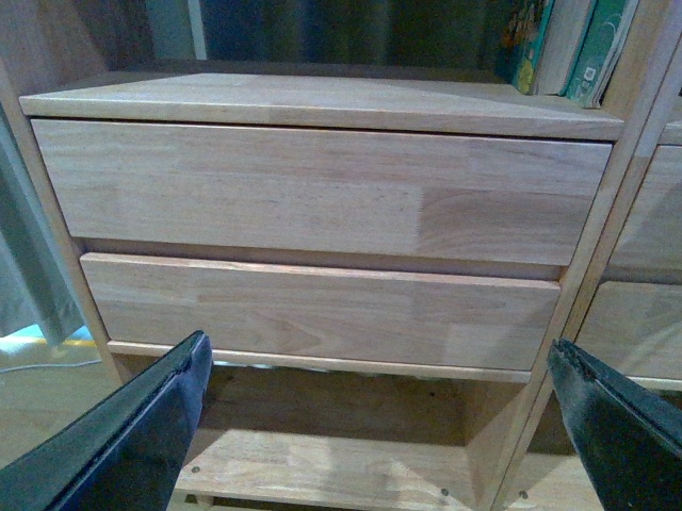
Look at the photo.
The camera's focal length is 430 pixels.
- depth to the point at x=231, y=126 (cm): 40.0
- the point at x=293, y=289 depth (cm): 49.2
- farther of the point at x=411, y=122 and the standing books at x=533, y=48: standing books at x=533, y=48
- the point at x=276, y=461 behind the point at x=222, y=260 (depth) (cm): 31.0
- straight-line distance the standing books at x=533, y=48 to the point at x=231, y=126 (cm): 32.6
